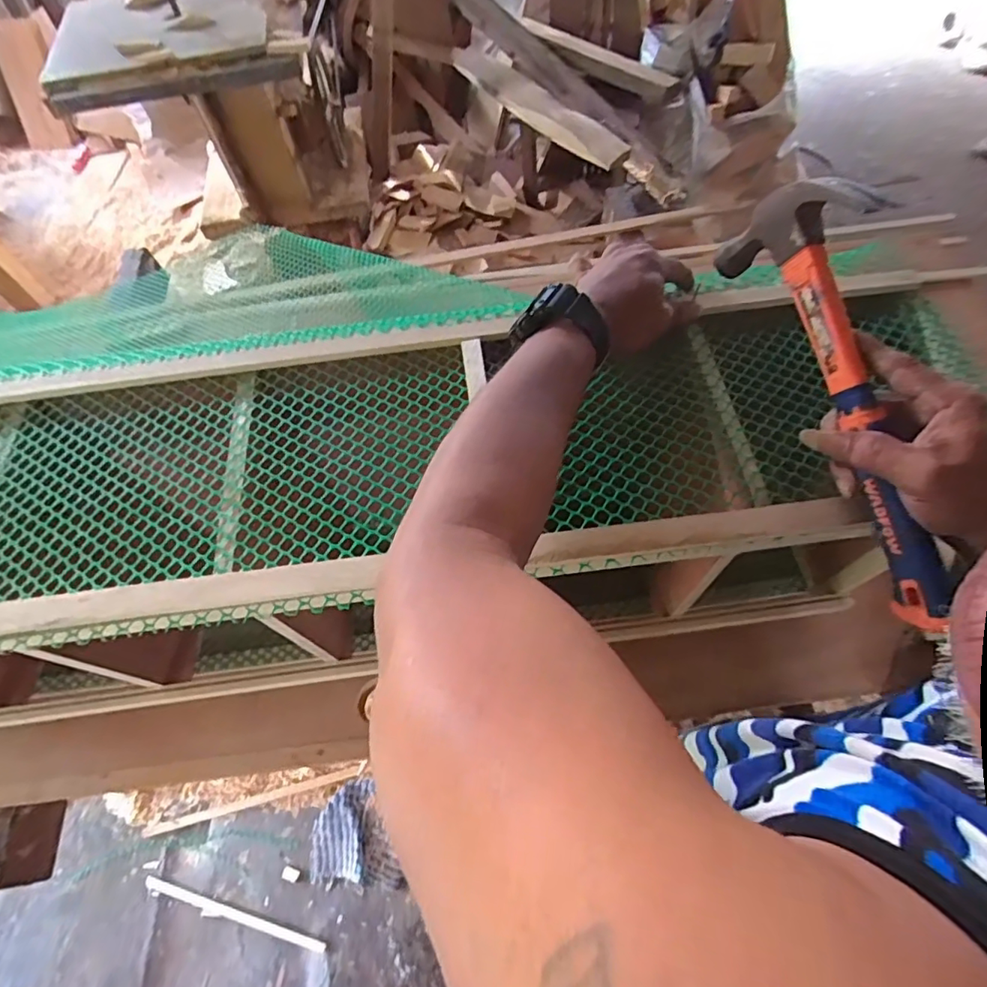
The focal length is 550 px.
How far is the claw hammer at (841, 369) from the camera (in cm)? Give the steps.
Opposite edges: (832, 177), (907, 624)
Physical size across the view ≈ 31.9 cm
Size in pixels = √((907 − 832)² + (624 − 177)²) = 453 px
Distance = focal length × physical size ÷ size in pixels = 550 × 31.9 ÷ 453 = 38.7 cm
